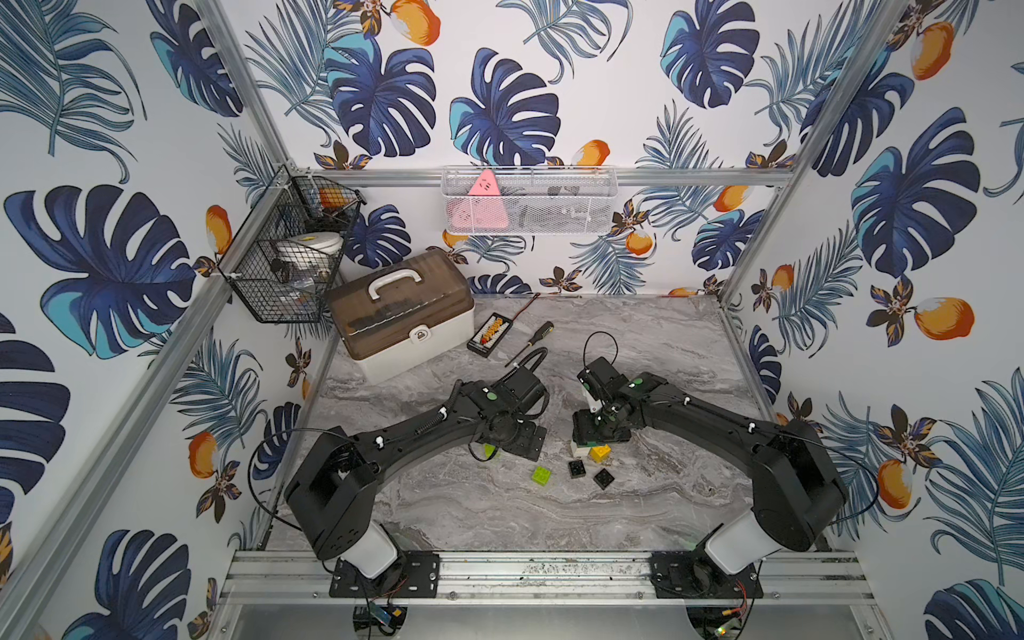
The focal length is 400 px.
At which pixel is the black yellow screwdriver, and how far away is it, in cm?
(548, 327), 112.5 cm
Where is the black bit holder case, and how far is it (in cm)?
(489, 335), 111.3 cm
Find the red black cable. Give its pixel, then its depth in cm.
(535, 296), 123.6 cm
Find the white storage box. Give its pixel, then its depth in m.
(404, 315), 0.904 m
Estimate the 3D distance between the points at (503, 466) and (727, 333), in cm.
76.8
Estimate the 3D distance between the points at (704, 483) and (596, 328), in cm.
48.8
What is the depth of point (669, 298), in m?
1.247
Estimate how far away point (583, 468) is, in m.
0.878
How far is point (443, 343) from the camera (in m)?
0.991
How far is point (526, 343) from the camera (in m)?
1.115
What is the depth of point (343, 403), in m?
1.007
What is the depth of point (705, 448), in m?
0.547
